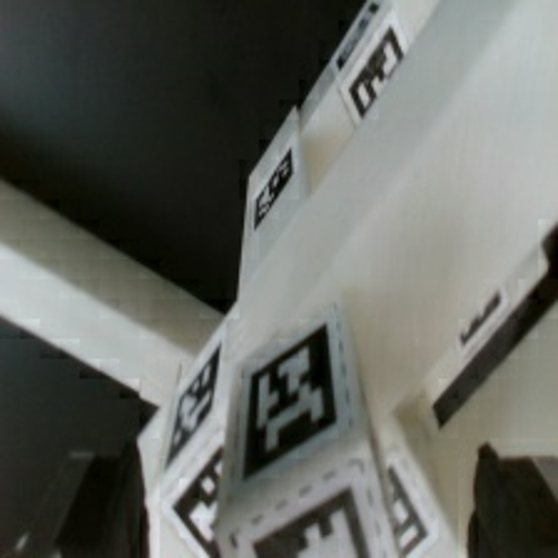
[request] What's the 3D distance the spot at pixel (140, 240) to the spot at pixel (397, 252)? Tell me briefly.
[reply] approx 14.8 cm
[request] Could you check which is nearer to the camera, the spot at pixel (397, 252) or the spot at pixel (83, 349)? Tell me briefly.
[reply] Closer: the spot at pixel (397, 252)
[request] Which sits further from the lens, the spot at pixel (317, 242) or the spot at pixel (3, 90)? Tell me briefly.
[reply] Probably the spot at pixel (3, 90).
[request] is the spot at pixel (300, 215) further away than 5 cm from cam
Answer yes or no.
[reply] yes
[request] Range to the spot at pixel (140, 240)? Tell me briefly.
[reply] 20.0 cm.
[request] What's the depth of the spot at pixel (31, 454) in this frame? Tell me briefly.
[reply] Estimated at 23.1 cm.
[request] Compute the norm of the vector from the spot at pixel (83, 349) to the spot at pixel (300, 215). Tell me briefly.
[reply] 11.7 cm
